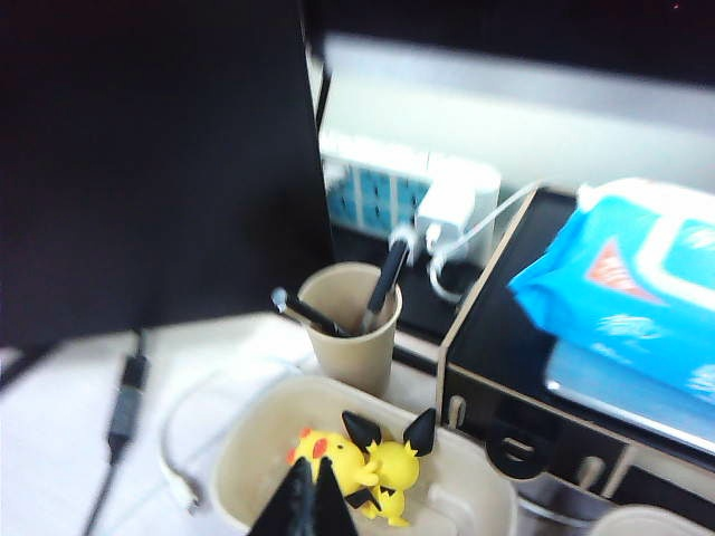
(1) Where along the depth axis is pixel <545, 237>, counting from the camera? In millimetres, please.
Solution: 363 millimeters.
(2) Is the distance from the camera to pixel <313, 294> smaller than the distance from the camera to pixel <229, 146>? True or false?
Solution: False.
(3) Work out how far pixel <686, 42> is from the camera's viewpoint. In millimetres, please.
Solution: 199 millimeters.
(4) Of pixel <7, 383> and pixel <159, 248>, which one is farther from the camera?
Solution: Pixel <7, 383>.
